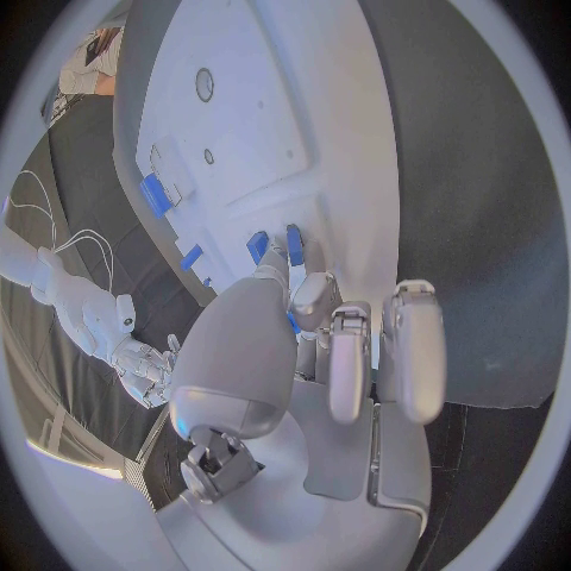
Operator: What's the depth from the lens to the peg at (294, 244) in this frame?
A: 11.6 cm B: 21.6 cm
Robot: A
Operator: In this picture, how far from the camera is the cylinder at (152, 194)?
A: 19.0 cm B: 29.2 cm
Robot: A
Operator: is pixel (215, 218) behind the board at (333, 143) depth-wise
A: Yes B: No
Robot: A
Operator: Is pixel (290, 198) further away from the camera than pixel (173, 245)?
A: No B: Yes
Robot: A
